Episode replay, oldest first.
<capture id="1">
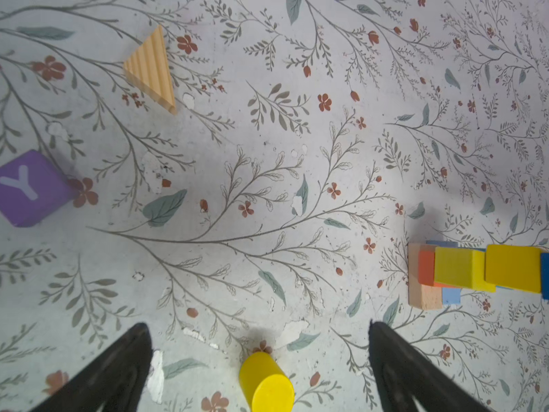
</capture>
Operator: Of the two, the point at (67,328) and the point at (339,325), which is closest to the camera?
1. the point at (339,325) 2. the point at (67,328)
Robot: 2. the point at (67,328)
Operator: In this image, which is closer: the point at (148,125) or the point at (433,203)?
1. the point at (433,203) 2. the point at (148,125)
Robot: 2. the point at (148,125)
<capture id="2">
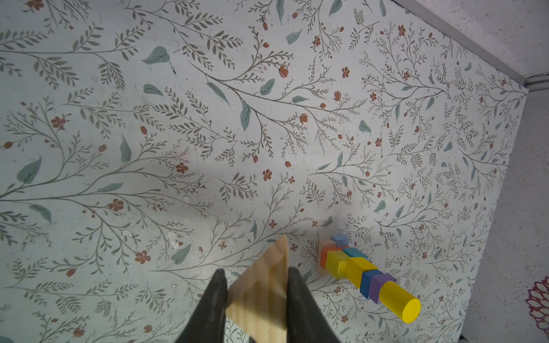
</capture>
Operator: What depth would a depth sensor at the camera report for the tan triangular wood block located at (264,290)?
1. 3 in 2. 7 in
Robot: 1. 3 in
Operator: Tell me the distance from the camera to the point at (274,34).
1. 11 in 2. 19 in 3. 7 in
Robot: 1. 11 in
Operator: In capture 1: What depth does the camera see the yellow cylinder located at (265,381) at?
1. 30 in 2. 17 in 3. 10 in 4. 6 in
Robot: 4. 6 in
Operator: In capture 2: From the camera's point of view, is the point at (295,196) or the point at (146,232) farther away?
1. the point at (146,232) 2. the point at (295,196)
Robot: 2. the point at (295,196)
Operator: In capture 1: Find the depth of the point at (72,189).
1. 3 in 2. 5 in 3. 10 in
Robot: 2. 5 in
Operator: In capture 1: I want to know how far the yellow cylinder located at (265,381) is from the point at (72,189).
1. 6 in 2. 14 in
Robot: 1. 6 in
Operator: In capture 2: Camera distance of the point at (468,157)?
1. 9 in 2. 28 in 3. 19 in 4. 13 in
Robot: 3. 19 in
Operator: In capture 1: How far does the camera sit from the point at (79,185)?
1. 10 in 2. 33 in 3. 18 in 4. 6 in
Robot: 4. 6 in
